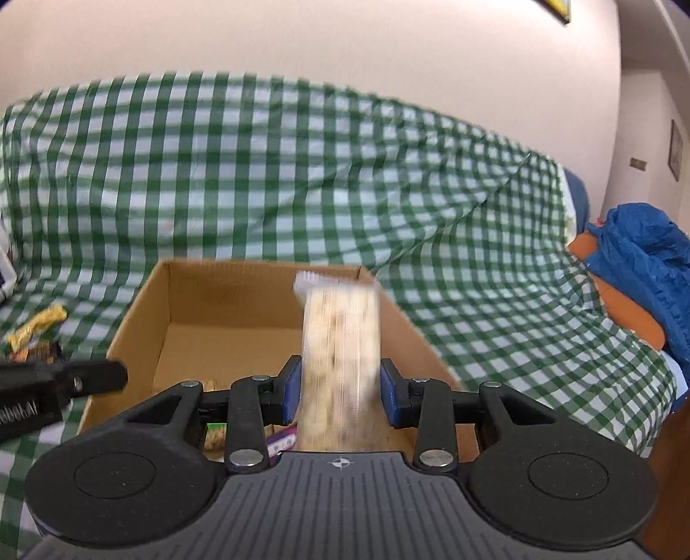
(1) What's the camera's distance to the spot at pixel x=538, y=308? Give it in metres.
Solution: 0.73 metres
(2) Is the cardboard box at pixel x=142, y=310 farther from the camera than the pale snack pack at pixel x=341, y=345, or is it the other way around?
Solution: the cardboard box
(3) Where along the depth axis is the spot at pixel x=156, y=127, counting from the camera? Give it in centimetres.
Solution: 52 centimetres
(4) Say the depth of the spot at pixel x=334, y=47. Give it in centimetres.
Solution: 64 centimetres
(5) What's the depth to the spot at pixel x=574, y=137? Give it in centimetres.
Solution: 107 centimetres
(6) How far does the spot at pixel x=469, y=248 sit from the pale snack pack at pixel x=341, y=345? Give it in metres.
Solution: 0.75 metres
